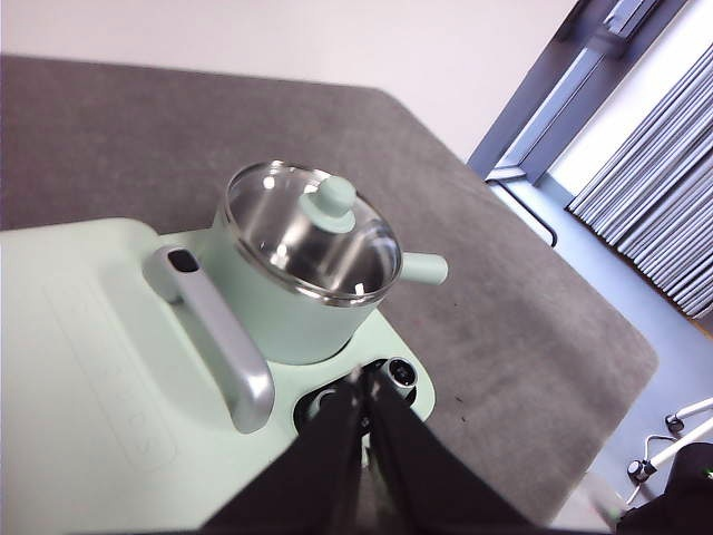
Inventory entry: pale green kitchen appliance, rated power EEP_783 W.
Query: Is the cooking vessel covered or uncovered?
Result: Covered
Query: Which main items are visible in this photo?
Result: The photo shows a pale green pot with a glass lid, a pale green appliance with a grey handle, a grey tabletop and a dark gripper.
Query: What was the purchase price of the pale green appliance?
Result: The photo does not show what the appliance cost, so its price cannot be determined.
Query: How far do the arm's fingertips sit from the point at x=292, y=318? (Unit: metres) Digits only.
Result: 0.258
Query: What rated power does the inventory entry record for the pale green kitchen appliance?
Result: The inventory entry records a rated power of EEP_783 W.
